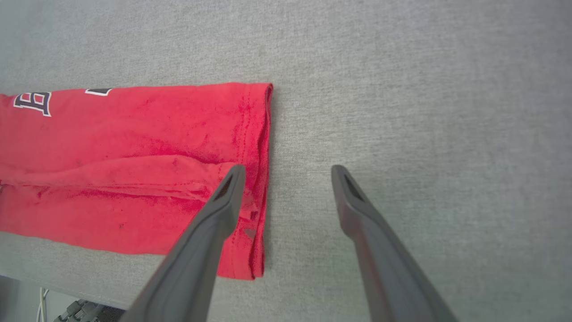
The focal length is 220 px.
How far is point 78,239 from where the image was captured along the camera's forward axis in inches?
7.20

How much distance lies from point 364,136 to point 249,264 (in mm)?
111

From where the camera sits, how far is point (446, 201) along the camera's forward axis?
0.408ft

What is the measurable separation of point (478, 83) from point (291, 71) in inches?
4.64

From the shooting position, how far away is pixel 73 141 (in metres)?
0.193

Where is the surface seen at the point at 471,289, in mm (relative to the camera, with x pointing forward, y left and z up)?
(117, -105, -73)

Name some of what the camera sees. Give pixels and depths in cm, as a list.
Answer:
- garment (134,156): 17.2 cm

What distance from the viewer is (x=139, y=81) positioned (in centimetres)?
18.8

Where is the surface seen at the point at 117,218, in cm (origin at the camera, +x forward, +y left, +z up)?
(17.4, 13.6, -4.9)

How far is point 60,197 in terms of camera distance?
0.626 ft

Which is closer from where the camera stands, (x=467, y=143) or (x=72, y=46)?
(x=467, y=143)

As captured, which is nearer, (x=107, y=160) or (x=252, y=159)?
(x=252, y=159)

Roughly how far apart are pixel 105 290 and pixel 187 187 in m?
0.134

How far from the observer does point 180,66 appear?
180 mm

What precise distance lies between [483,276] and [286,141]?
0.456 ft

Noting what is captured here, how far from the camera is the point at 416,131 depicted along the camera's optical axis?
0.434 ft

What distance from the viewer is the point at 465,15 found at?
0.136 m

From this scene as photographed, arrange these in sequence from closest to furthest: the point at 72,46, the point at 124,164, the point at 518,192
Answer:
the point at 518,192 < the point at 124,164 < the point at 72,46
